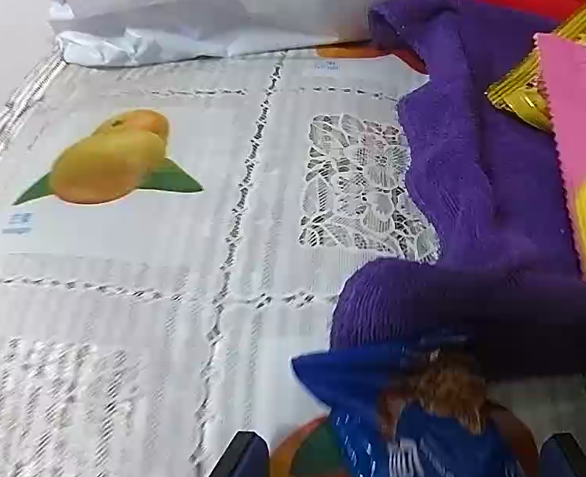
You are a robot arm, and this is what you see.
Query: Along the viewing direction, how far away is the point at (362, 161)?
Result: 0.199m.
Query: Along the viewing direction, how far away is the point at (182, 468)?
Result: 0.123m.
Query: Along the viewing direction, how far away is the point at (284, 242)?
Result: 0.173m.
